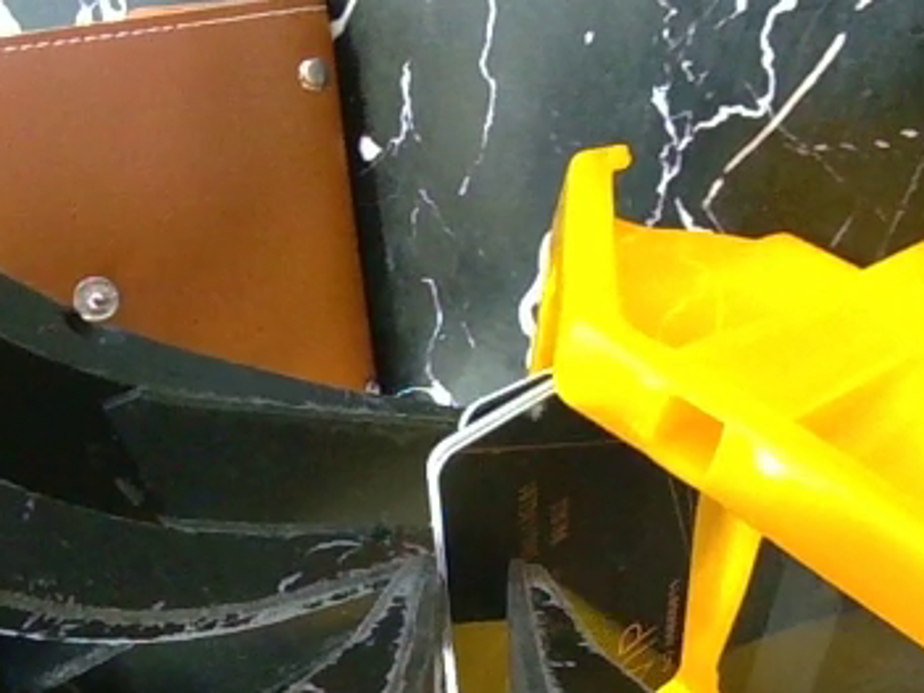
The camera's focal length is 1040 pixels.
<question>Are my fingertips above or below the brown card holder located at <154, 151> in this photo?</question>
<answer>below</answer>
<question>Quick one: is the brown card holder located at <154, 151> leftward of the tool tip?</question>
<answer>yes</answer>
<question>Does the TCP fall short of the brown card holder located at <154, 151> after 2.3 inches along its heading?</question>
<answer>yes</answer>
